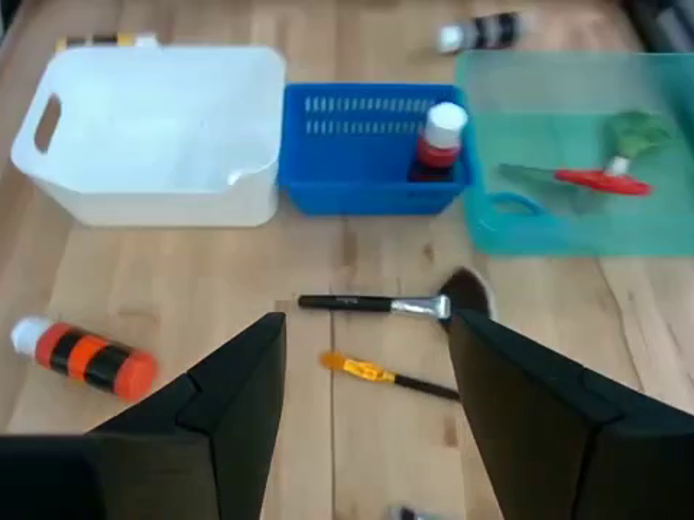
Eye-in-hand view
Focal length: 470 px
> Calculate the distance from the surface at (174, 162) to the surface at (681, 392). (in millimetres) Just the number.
456
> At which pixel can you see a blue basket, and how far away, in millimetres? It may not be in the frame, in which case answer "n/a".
(352, 107), 431 mm
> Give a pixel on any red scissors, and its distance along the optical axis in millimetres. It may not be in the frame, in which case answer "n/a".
n/a
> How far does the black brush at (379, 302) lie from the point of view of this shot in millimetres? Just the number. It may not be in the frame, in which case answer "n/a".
366
